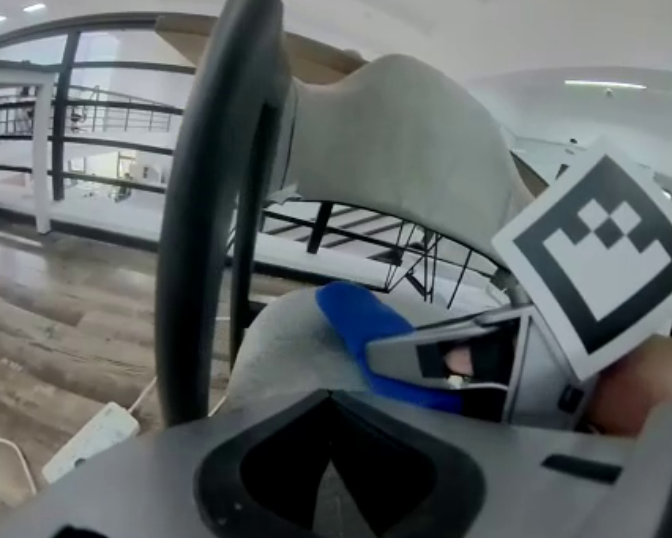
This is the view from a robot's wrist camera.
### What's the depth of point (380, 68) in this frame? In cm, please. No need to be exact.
28 cm from the camera.

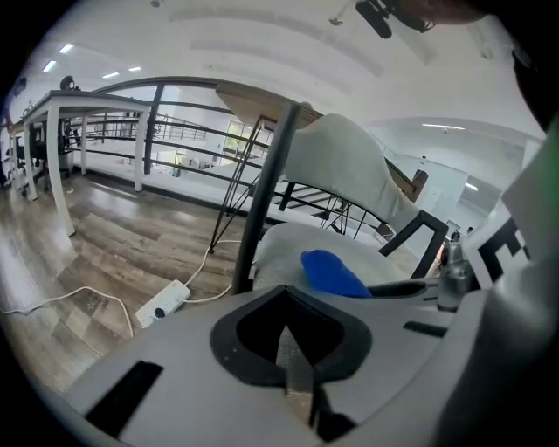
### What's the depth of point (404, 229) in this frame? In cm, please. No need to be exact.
34 cm from the camera.

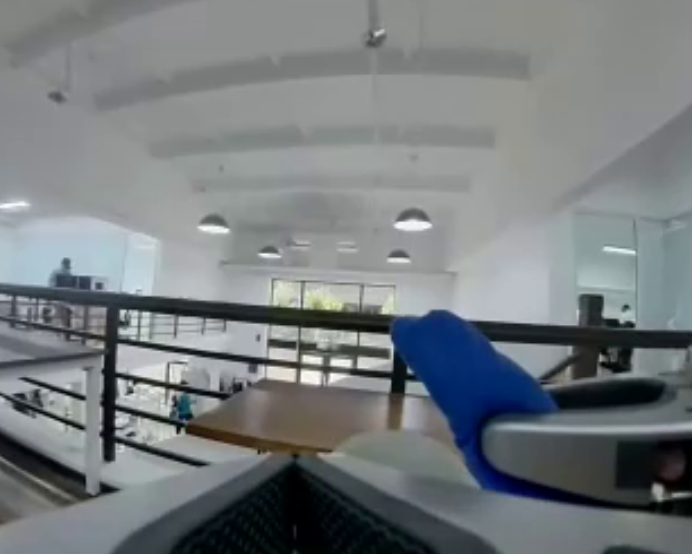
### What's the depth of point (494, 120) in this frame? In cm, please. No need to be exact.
418 cm from the camera.

